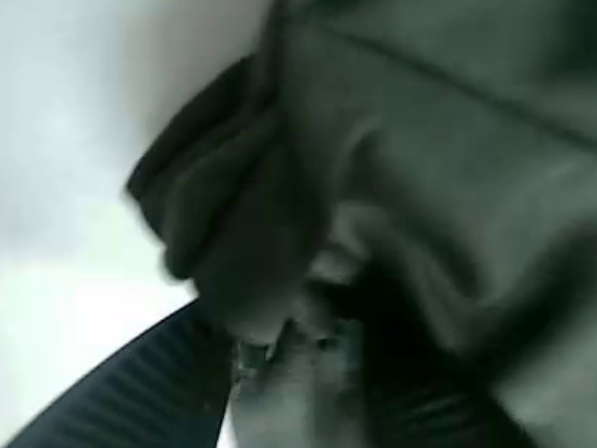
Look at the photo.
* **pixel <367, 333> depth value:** 116 mm.
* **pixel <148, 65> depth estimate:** 93 mm.
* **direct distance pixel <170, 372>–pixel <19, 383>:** 43 mm.
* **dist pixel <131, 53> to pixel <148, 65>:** 3 mm.
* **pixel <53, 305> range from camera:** 119 mm.
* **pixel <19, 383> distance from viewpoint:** 130 mm.
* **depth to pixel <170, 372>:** 105 mm.
